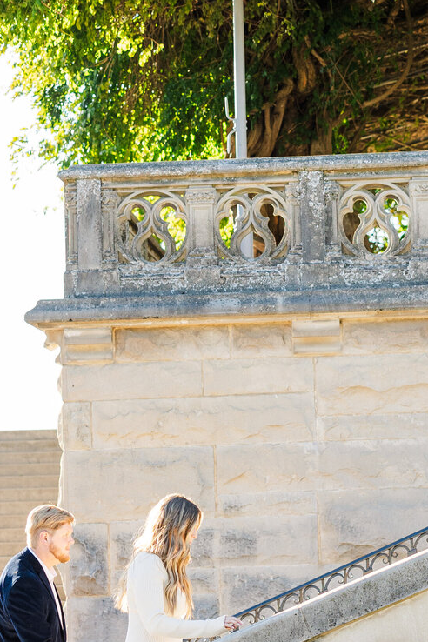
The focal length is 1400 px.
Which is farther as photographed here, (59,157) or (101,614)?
(59,157)

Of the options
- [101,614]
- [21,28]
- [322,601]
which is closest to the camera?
[322,601]

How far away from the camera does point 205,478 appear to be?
9.06 metres

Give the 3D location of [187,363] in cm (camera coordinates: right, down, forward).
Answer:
(-17, 27, 912)

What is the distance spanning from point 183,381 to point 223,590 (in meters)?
1.34

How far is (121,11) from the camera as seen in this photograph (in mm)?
11763

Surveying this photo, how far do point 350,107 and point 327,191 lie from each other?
16.1 ft

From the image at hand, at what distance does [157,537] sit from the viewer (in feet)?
18.4

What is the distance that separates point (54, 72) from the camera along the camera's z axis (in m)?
12.6

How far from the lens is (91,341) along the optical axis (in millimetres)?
9051

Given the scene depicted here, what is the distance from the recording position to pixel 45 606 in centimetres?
577

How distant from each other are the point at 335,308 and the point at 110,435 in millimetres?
1660

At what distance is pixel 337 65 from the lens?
43.8ft

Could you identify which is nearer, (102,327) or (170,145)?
(102,327)

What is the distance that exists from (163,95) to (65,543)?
7.50 m

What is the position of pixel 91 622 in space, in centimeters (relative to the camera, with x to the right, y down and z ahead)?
(-76, 187, 896)

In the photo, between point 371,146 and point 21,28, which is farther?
point 371,146

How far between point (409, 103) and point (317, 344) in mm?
7897

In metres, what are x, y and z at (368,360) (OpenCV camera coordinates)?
(1.00, 0.25, 9.04)

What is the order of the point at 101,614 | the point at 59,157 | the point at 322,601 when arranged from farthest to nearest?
1. the point at 59,157
2. the point at 101,614
3. the point at 322,601

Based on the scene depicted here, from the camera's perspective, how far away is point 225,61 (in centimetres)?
1265

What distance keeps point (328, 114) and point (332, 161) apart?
4535 mm

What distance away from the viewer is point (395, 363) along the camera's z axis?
903cm
